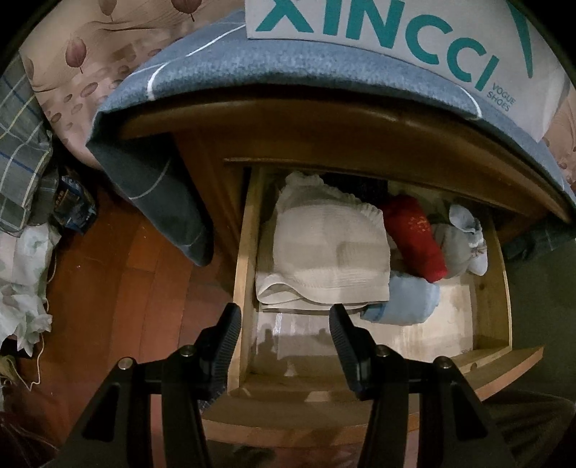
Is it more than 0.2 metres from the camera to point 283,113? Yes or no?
no

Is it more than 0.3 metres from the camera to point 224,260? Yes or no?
yes

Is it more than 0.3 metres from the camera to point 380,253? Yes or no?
no

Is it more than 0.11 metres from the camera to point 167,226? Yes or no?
yes

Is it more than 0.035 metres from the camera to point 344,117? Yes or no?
yes

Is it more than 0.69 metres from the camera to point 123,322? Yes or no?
no

